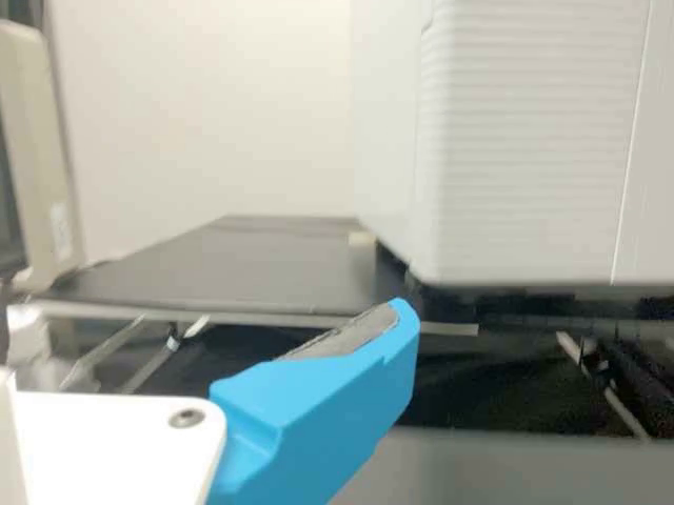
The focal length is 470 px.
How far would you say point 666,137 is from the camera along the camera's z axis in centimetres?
29.3

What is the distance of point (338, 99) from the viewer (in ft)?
3.42

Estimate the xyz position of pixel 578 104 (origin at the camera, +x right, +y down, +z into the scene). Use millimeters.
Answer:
(146, -89, 289)

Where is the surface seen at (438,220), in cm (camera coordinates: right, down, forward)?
(6.5, -2.0, 30.5)

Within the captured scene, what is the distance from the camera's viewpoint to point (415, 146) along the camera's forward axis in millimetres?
327

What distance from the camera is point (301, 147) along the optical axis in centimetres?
107.9

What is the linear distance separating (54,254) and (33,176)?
0.07m

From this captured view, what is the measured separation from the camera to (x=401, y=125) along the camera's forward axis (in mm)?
369

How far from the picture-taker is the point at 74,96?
1.12 m

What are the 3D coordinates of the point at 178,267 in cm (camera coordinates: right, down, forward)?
(-17.8, 1.8, 53.5)

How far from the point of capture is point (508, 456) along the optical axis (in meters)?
0.21

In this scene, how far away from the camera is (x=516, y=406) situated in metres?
0.56

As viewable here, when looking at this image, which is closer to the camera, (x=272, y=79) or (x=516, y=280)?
(x=516, y=280)

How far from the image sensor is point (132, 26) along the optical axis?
1.06m

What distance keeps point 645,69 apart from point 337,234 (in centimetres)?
51.2

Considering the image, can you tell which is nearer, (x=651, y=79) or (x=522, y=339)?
(x=651, y=79)

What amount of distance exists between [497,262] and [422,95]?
120 mm

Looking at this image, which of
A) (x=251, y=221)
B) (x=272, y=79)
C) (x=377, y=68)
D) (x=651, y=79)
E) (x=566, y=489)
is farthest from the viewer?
(x=272, y=79)

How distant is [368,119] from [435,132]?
0.24 meters

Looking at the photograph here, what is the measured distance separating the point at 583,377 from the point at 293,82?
2.631 feet

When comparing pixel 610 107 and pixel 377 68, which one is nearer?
pixel 610 107

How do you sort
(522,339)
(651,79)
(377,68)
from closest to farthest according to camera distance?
(651,79), (377,68), (522,339)

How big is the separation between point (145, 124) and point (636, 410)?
3.551 ft
